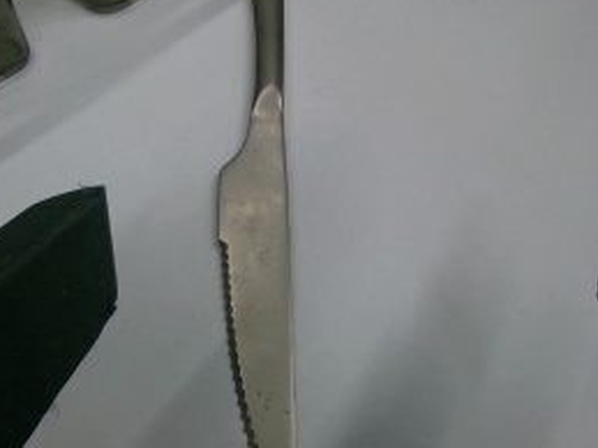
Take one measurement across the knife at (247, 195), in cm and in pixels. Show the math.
Physical span ~ 2.0 cm
Edges: (219, 196), (286, 194)
Span in the image = sqrt((286 - 219)**2 + (196 - 194)**2) = 67 px
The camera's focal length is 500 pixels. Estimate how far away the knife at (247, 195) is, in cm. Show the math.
Distance = focal length * physical span / span in the image = 500 * 2.0 / 67 = 14.9 cm
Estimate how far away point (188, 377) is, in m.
0.12
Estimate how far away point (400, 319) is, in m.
0.14
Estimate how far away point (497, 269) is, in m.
0.15
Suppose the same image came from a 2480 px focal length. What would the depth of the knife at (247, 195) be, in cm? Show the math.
Distance = focal length * physical span / span in the image = 2480 * 2.0 / 67 = 74.0 cm
